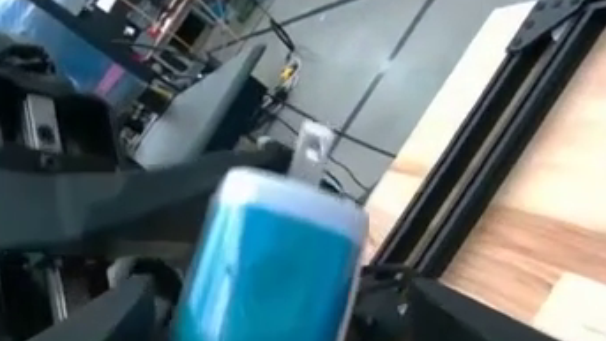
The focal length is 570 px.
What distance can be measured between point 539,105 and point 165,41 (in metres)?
4.82

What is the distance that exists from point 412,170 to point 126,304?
575 mm

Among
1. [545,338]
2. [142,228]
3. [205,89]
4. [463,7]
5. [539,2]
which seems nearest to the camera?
[545,338]

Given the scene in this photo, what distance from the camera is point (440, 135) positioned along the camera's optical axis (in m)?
0.64

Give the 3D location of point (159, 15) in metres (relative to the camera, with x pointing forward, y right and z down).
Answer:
(4.922, -1.245, -1.342)

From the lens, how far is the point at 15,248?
0.418 feet

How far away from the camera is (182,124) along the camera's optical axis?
1.05m

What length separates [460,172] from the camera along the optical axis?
0.56 m

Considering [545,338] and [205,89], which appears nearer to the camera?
[545,338]

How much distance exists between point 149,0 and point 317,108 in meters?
2.28

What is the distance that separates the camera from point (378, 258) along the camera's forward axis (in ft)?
1.84

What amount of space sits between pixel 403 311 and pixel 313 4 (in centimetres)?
456.6

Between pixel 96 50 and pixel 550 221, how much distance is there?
558 millimetres

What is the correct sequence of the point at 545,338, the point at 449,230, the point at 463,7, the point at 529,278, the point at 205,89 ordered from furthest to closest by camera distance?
the point at 463,7 → the point at 205,89 → the point at 449,230 → the point at 529,278 → the point at 545,338

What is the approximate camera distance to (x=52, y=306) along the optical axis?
0.14 metres

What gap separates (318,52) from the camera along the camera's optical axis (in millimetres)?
4018

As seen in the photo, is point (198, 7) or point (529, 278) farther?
point (198, 7)

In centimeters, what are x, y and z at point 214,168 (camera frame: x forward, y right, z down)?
(11.8, -1.9, 0.0)

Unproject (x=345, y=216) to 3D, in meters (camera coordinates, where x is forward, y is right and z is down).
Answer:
(0.102, 0.007, 0.008)

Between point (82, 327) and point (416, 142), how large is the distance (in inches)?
24.29

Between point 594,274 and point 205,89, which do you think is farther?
point 205,89

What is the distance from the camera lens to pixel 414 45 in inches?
116.05

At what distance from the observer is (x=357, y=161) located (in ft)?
8.79
